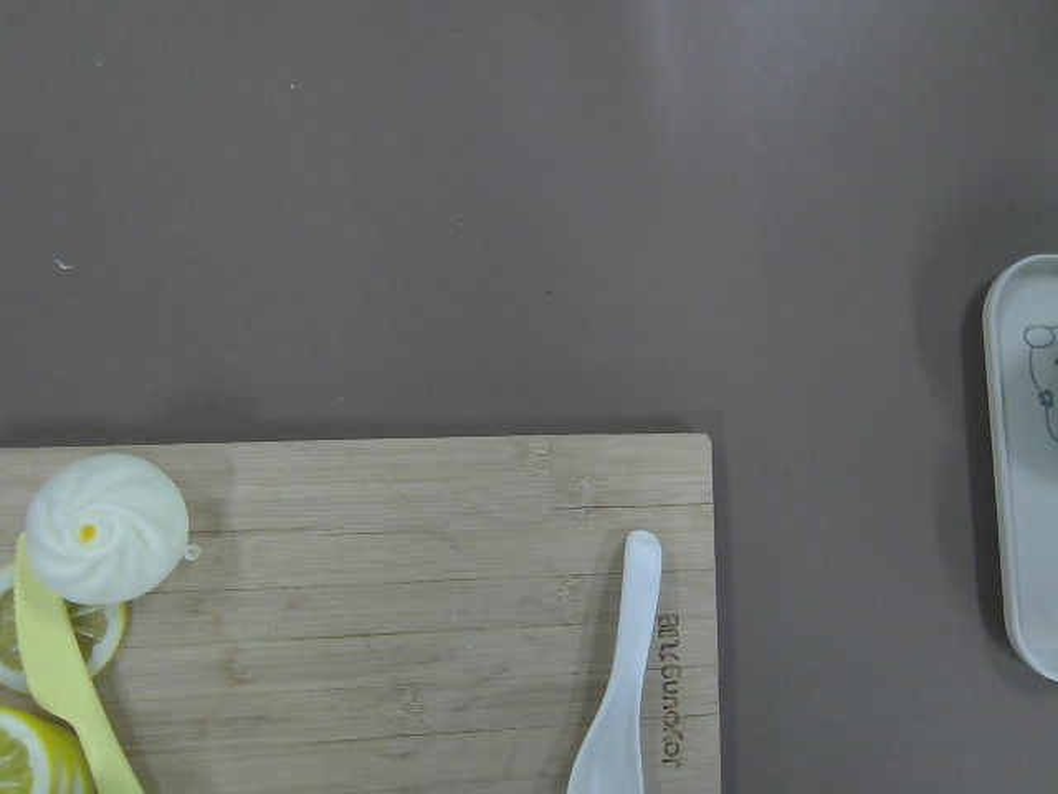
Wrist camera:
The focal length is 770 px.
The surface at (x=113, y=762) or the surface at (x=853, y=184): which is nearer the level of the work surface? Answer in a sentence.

It's the surface at (x=853, y=184).

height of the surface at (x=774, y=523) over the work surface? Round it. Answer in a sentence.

It's 0 inches up.

